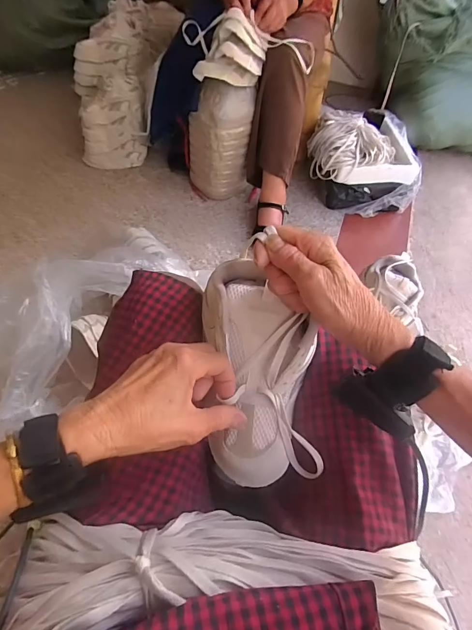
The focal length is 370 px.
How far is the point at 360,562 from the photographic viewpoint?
0.285 m

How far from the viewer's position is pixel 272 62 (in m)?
0.941

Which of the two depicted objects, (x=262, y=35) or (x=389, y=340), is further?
(x=262, y=35)

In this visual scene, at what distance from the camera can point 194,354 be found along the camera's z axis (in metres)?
0.303

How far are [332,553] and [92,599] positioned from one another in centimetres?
18.2

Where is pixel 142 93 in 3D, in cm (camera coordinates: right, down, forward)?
(-28.6, -68.0, 112.4)

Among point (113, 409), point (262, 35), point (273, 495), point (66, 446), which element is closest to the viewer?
point (66, 446)

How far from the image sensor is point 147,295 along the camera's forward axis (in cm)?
38.9

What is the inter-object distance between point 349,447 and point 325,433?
0.025m

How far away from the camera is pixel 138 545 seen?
0.289 meters

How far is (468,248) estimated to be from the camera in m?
1.207

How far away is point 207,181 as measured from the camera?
1153mm

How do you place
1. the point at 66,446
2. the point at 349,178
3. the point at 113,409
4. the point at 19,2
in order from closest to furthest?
the point at 66,446
the point at 113,409
the point at 349,178
the point at 19,2

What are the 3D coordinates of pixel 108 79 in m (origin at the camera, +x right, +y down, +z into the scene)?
(-0.385, -0.708, 1.102)

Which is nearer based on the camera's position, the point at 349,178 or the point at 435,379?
the point at 435,379

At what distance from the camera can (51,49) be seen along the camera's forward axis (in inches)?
61.42

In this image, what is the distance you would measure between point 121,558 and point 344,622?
0.161 meters

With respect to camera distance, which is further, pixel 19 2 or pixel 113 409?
pixel 19 2

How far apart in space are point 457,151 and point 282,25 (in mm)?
904

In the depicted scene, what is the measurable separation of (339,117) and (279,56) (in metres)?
0.300

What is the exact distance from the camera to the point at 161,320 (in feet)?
1.236

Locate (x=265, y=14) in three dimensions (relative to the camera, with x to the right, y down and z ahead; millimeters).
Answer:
(70, -720, 877)

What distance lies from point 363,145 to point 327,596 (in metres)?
1.143
